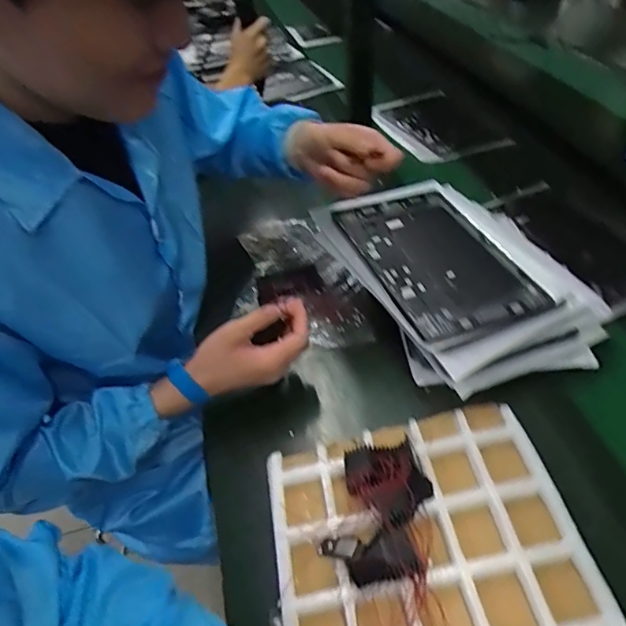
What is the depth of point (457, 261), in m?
0.64
